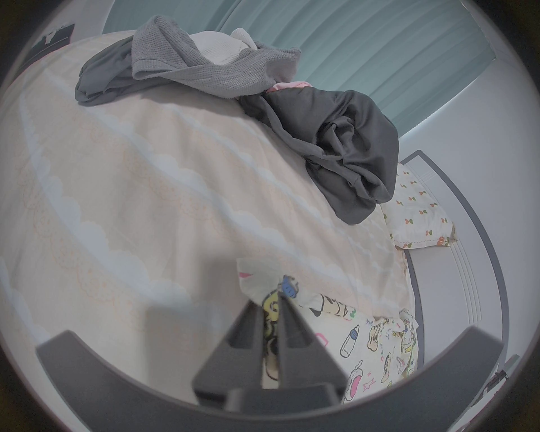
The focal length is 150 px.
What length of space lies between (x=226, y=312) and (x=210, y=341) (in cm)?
2.0

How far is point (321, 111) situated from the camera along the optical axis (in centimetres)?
15.8

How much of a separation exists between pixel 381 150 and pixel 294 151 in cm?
13.4

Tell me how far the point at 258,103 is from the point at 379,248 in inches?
16.22

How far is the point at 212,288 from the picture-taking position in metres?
0.079

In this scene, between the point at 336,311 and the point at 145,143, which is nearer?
the point at 145,143

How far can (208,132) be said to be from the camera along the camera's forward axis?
0.478 ft

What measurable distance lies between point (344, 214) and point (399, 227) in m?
0.454

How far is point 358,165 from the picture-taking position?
18.1 centimetres

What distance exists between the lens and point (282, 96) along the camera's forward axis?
0.179 m

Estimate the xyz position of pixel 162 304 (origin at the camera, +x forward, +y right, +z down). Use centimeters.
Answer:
(5.9, -5.7, 4.7)

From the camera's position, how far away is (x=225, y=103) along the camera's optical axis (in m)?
0.203

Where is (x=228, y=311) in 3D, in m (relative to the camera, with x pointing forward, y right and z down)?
(0.077, -0.025, 0.058)

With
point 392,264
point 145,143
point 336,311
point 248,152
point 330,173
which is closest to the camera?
point 145,143

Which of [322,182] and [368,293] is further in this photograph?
[322,182]

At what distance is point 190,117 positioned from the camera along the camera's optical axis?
14.1cm

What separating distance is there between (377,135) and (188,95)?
27.0 centimetres

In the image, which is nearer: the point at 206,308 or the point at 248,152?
the point at 206,308

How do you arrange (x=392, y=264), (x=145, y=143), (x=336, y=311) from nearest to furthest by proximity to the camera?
(x=145, y=143) < (x=336, y=311) < (x=392, y=264)

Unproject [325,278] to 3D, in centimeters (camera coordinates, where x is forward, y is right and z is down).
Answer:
(14.4, 5.9, 6.7)

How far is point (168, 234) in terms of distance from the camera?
0.080 meters

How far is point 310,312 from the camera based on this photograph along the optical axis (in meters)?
0.100

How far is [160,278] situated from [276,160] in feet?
0.628
